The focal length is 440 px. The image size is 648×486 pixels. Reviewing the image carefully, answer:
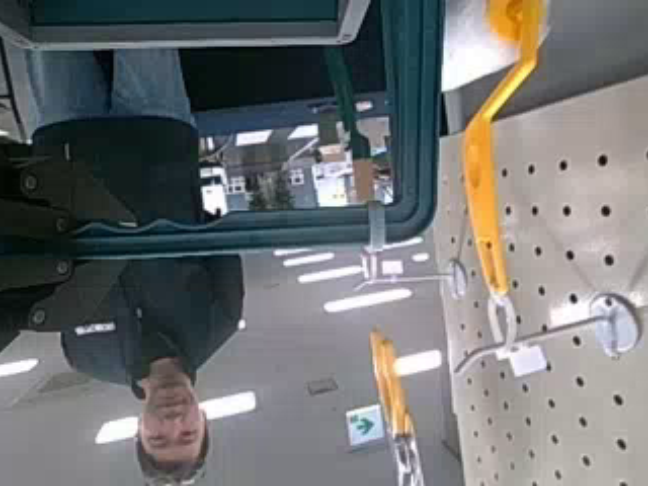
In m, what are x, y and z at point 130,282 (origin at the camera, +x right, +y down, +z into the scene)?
(-0.581, 0.119, 1.302)

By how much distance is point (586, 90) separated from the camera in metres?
0.297

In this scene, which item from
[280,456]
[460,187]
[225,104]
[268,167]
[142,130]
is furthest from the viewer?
[268,167]

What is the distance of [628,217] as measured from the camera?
0.241 m

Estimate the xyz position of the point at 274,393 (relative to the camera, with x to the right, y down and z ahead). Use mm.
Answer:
(-401, 1213, 3500)

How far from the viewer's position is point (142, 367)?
1.287m

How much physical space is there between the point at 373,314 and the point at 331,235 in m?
4.193

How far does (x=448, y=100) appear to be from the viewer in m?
0.445

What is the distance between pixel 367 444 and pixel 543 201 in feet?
10.311

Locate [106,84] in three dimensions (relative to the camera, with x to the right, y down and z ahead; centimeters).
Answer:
(-63.5, -46.5, 126.4)

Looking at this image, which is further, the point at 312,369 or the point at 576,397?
the point at 312,369

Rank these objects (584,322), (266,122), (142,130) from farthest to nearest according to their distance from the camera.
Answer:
(266,122) → (142,130) → (584,322)

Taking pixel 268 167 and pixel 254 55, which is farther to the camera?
pixel 268 167

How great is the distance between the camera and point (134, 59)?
1190 millimetres

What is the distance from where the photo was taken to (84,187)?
11.6 centimetres

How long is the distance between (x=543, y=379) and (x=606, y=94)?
204 millimetres

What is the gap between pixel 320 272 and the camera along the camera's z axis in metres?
4.742

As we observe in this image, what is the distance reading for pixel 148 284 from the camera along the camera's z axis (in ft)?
4.282

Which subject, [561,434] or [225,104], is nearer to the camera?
[561,434]

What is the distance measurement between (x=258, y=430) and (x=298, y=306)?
134.4 centimetres

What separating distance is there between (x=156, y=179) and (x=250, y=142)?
182.08 inches

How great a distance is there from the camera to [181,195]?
128.7 cm

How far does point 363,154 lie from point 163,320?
1.101m
